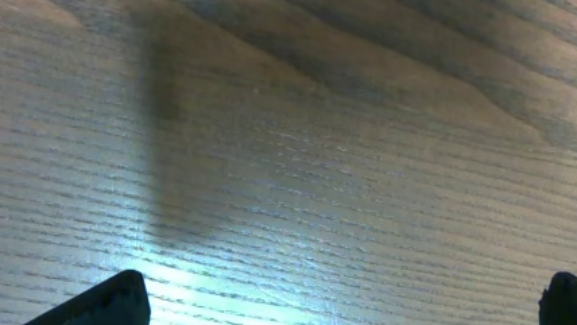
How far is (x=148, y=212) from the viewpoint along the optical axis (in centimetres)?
15.0

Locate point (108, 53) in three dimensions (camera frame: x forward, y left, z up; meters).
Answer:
(0.142, 0.055, 0.034)

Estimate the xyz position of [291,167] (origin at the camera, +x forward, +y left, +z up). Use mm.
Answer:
(150, -2, -2)

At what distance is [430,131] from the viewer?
0.151 metres

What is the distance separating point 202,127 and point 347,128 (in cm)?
4.8

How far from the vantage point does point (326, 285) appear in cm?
15.8

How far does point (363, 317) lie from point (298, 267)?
31 millimetres

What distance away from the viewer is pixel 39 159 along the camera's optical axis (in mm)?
146

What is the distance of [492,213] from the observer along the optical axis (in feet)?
0.515

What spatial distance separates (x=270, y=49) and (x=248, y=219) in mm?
57

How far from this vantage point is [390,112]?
149mm

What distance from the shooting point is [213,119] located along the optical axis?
0.481 ft

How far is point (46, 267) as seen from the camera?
15.1 centimetres

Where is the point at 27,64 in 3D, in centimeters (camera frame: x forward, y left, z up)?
(14.1, 7.9, 3.0)

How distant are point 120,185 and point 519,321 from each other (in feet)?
0.510

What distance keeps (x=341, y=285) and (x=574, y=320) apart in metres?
0.088

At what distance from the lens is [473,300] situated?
162 mm

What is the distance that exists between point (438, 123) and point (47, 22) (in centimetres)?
13.0
